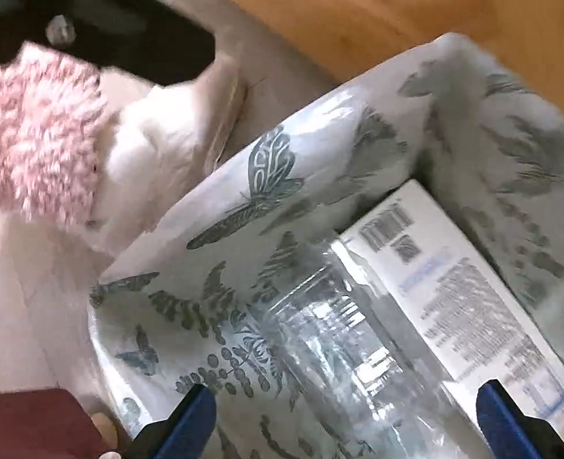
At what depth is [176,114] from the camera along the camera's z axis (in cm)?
35.0

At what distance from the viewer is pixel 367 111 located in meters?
0.170

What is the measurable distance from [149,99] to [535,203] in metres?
0.364

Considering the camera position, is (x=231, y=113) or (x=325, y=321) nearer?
(x=325, y=321)

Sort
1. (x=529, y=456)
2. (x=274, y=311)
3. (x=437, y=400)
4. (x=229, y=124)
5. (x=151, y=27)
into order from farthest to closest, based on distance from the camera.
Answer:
(x=229, y=124)
(x=274, y=311)
(x=437, y=400)
(x=151, y=27)
(x=529, y=456)

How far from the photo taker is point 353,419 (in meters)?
0.231

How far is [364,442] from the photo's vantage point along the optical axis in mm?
225

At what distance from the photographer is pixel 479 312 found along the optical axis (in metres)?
0.203

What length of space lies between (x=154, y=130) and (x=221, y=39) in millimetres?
238

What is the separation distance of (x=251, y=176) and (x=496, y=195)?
12.9cm

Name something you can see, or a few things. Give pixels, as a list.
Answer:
- clear bottle (349, 366)

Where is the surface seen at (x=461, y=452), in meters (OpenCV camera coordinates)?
(0.128, 0.162, 0.196)

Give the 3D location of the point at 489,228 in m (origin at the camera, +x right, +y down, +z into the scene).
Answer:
(0.123, -0.004, 0.186)

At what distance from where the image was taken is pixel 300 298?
0.863ft

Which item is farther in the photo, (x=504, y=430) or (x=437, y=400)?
(x=437, y=400)

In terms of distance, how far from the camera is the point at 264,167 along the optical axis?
17.6 cm

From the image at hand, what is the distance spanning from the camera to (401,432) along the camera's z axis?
0.218m

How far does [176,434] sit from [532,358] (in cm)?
22.0
